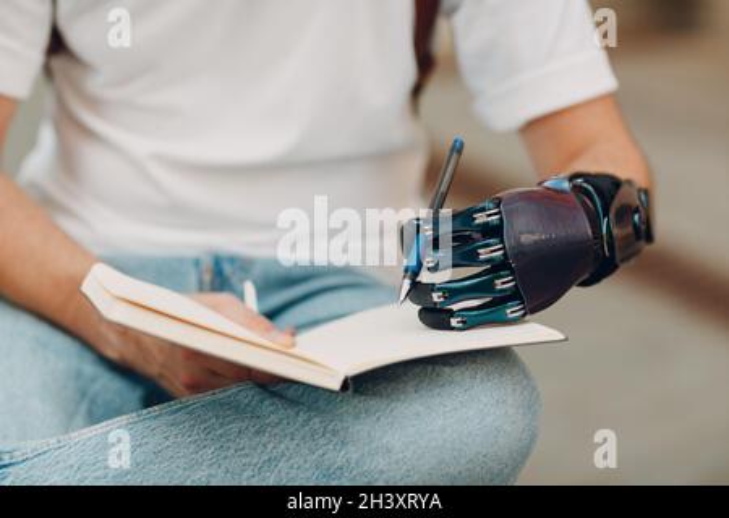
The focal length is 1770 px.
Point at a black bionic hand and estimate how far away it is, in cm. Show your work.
Location: (530, 248)
Opposite edges: (410, 293), (647, 203)
Size in pixels = √((647 - 410)² + (293 - 203)²) = 254 px
Physical size ≈ 14.8 cm
Depth = focal length × physical size / size in pixels = 1770 × 14.8 / 254 = 103.1 cm
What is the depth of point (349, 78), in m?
1.21
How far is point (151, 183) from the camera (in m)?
1.21
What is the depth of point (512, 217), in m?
1.03
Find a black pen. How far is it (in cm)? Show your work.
Location: (434, 208)
Opposite edges: (400, 303), (460, 138)
Size in pixels = √((460 - 400)² + (303 - 138)²) = 176 px
Physical size ≈ 10.1 cm
Depth = focal length × physical size / size in pixels = 1770 × 10.1 / 176 = 101.6 cm
